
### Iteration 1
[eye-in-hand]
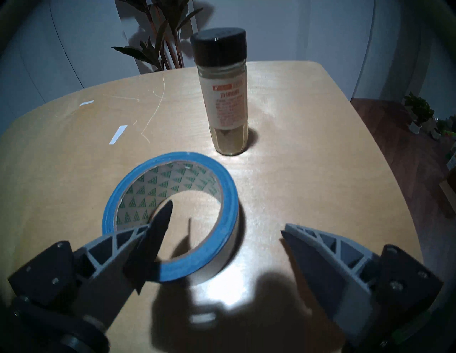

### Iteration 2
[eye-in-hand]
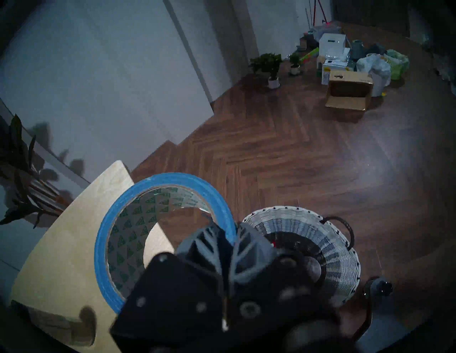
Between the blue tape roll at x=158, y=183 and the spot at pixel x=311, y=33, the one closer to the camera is the blue tape roll at x=158, y=183.
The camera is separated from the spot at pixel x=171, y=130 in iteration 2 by 150.7 centimeters.
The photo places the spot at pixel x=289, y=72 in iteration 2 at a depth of 173.3 centimeters.
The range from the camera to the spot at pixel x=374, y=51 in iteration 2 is 123.0 centimeters.
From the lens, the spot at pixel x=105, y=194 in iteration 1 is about 18.7 centimeters away.
